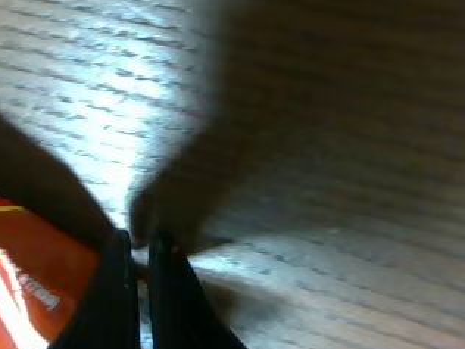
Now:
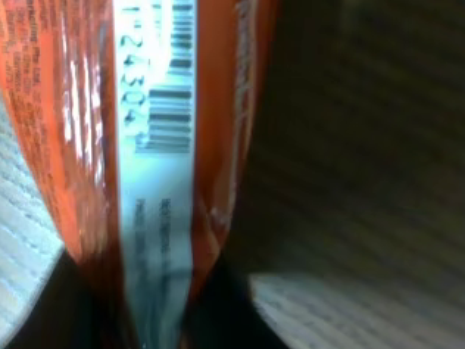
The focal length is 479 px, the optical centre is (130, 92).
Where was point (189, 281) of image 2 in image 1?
on the gripper
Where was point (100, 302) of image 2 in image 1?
on the gripper
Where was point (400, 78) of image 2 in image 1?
out of view
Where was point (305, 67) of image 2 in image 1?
out of view
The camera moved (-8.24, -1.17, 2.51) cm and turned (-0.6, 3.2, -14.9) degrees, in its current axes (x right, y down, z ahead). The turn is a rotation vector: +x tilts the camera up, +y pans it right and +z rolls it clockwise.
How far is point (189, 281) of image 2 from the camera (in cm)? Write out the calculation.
Match in image 1: it moves with the camera, so can't triangulate
Estimated depth ≈ 6.7 cm
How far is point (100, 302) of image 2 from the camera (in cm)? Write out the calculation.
Match in image 1: it moves with the camera, so can't triangulate
Estimated depth ≈ 6.5 cm
